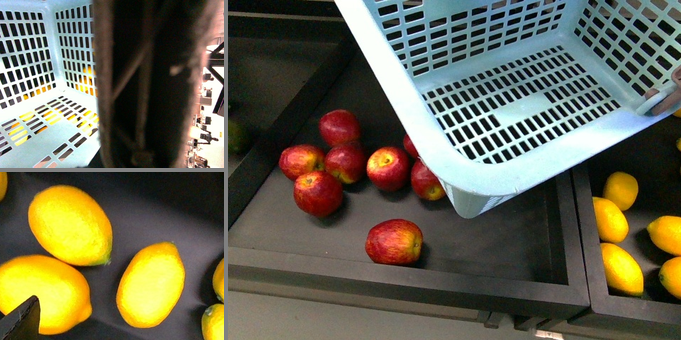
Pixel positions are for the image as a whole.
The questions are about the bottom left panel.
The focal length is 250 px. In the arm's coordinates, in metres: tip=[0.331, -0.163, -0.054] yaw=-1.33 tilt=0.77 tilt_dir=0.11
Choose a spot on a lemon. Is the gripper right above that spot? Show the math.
Lemon: at (150, 282)
Where the gripper would land: (109, 308)
Error right in the picture ≈ 0.029 m
Error up in the picture ≈ 0.021 m
Picture right, in the arm's axes = (cos(yaw), sin(yaw)) = (cos(-1.33), sin(-1.33)) = (0.238, -0.971)
Picture up, in the arm's axes = (-sin(yaw), cos(yaw)) = (0.971, 0.238)
Move = error right × picture right + error up × picture up = 0.029 × (0.238, -0.971) + 0.021 × (0.971, 0.238) = (0.027, -0.023) m
Goal = tip + move = (0.331, -0.163) + (0.027, -0.023) = (0.358, -0.186) m
Distance to move = √(0.027² + (-0.023)²) = 0.035 m
Lined up (within 0.02 m)? 0.035 ≥ 0.02, so no
